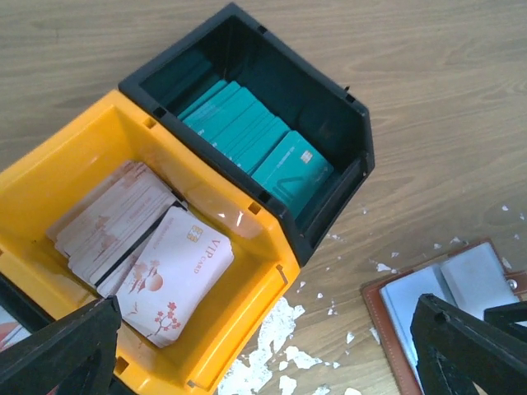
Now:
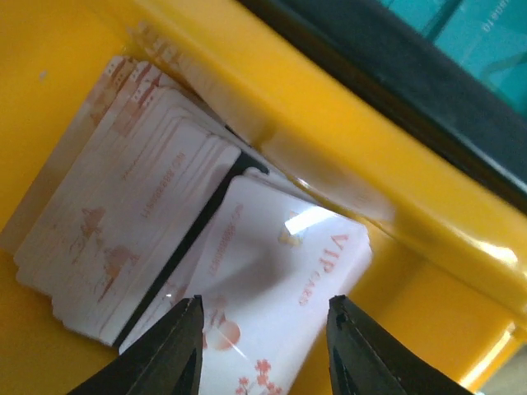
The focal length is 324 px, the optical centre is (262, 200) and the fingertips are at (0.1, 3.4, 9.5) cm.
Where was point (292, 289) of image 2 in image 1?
[191, 264]
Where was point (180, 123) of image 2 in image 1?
[151, 186]
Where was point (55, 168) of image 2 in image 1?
[89, 199]
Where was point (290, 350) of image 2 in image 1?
[187, 300]
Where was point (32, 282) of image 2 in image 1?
[62, 249]
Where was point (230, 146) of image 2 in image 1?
[171, 196]
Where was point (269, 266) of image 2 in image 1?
[181, 249]
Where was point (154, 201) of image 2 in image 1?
[133, 216]
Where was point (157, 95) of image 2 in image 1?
[144, 174]
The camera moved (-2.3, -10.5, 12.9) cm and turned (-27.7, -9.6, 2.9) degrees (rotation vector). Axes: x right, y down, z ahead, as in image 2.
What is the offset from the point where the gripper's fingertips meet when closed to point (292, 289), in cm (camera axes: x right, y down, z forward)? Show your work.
Same point in image 1: (191, 264)
Lens distortion: small
With the camera's turn undone = (191, 264) rotated by (27.7, 9.6, -2.9) degrees = (246, 106)
Disparity in y = 106 − 289 = -183 px
Pixels from centre = 106 − 200 = -94 px
Depth = (focal length × move down − pixels from centre × move ahead) / disparity = (324 × (-10.5) − (-94) × 12.9) / (-183) = (-3402 − (-1212.6)) / (-183) = -2189.4 / (-183) = 12.0 cm
Right of the camera = (x − centre x) × depth / focal length = (292 − 262) × 12.0 / 324 = 1.1 cm
Down from the camera = (y − centre y) × depth / focal length = (289 − 200) × 12.0 / 324 = 3.3 cm
Offset = (right, down, depth) − fingertips = (1.1, 3.3, 12.0) − (0.1, 3.4, 9.5) = (1.0, -0.1, 2.5) cm
Between the fingers? no
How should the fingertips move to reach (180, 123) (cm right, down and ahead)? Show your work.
Same point in image 1: (151, 186)
Lens distortion: small
With the camera's turn undone = (151, 186) rotated by (27.7, 9.6, -2.9) degrees = (193, 22)
Disparity in y = 22 − 123 = -101 px
Pixels from centre = 22 − 200 = -178 px
Depth = (focal length × move down − pixels from centre × move ahead) / disparity = (324 × (-10.5) − (-178) × 12.9) / (-101) = (-3402 − (-2296.2)) / (-101) = -1105.8 / (-101) = 10.9 cm
Right of the camera = (x − centre x) × depth / focal length = (180 − 262) × 10.9 / 324 = -2.8 cm
Down from the camera = (y − centre y) × depth / focal length = (123 − 200) × 10.9 / 324 = -2.6 cm
Offset = (right, down, depth) − fingertips = (-2.8, -2.6, 10.9) − (0.1, 3.4, 9.5) = (-2.9, -6.0, 1.4) cm
Between the fingers? no
